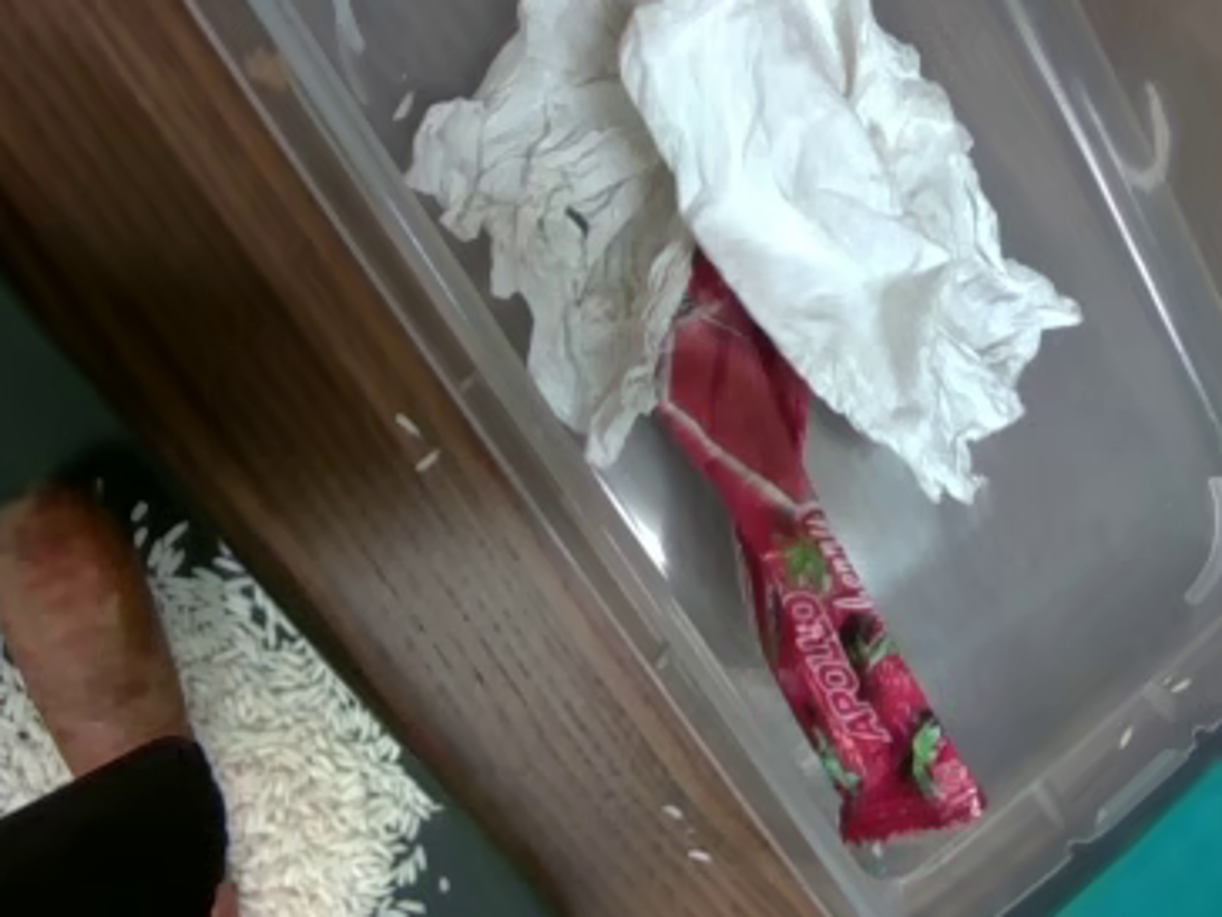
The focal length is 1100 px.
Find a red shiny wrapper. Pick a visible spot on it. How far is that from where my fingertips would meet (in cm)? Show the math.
Where the fingertips would meet: pixel (741, 803), depth ≈ 9.5 cm
Red shiny wrapper: pixel (736, 394), depth ≈ 24.4 cm
Ahead = object depth - fingertip depth = 24.4 - 9.5 = 14.9 cm
Right of the fingertips ≈ -0.3 cm
Down from the fingertips ≈ -3.9 cm
Total distance = sqrt(ahead^2 + right^2 + down^2) = sqrt(14.9^2 + (-0.3)^2 + (-3.9)^2) = 15.4 cm
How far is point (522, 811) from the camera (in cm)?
26.7
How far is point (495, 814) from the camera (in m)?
0.26
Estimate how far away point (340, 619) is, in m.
0.25
